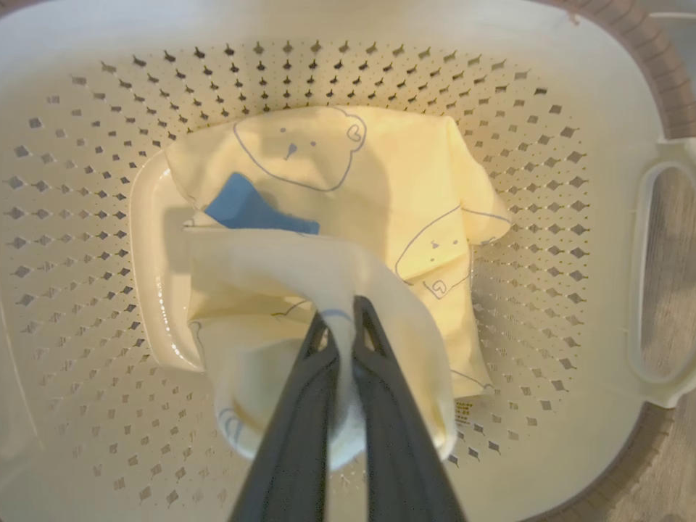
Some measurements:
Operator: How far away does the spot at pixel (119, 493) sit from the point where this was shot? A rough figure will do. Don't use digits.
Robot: Seventeen centimetres
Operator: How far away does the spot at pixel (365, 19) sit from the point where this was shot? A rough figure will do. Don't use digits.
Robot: Fourteen centimetres
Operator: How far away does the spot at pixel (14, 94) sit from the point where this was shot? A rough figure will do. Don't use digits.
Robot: Fifteen centimetres
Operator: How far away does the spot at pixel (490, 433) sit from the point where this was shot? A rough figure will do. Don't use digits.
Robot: Eighteen centimetres
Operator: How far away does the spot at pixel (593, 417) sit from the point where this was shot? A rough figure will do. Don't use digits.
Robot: Fifteen centimetres
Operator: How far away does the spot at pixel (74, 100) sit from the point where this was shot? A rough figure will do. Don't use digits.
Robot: Sixteen centimetres
